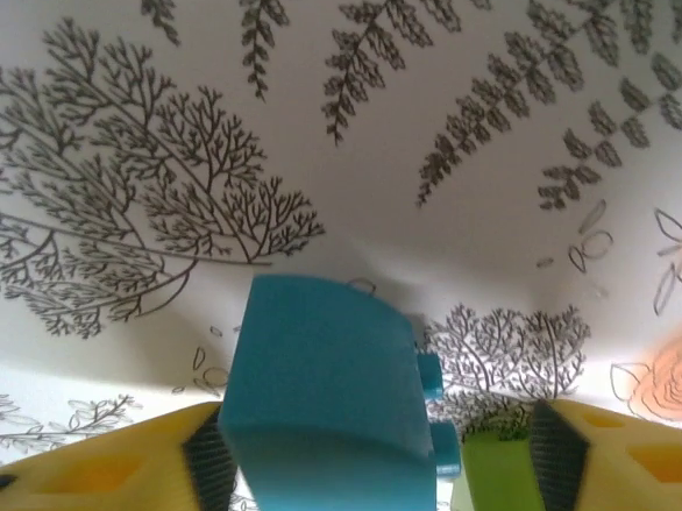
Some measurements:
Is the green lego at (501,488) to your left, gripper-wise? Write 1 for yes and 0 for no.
0
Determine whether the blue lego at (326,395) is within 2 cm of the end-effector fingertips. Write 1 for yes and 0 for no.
0
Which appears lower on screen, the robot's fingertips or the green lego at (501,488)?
the green lego at (501,488)
